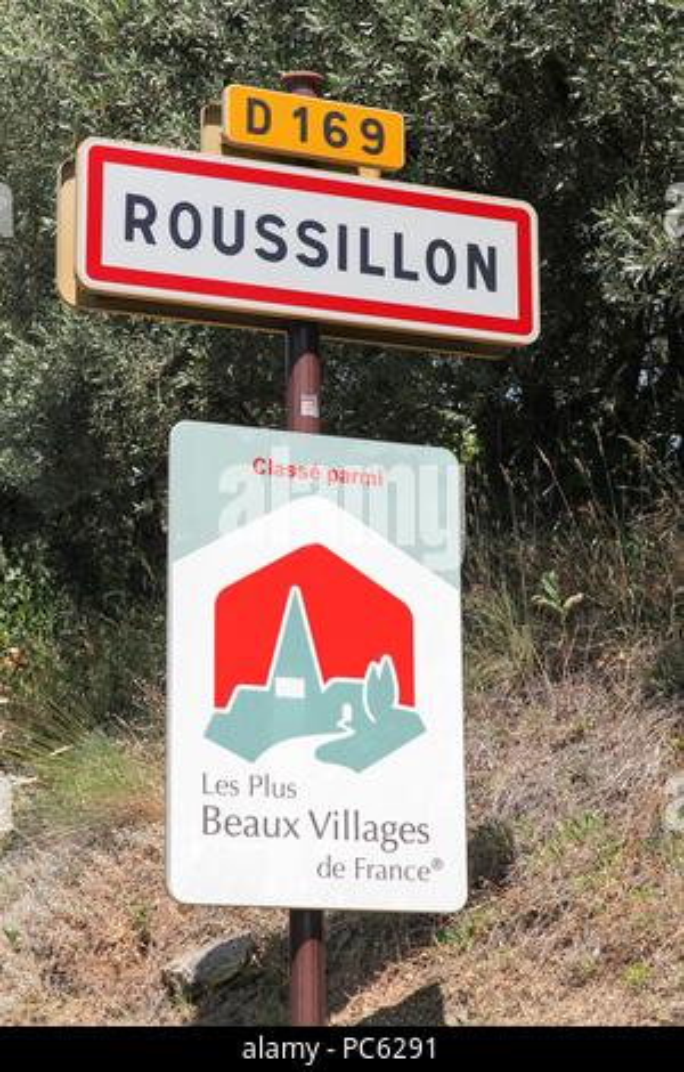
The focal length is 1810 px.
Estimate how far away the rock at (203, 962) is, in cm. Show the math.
Opposite edges: (165, 987), (255, 944)
True size ~ 37.8 cm
Size in pixels = sqrt((255 - 165)**2 + (987 - 944)**2) = 100 px
Depth = focal length * true size / size in pixels = 1810 * 37.8 / 100 = 684.2 cm
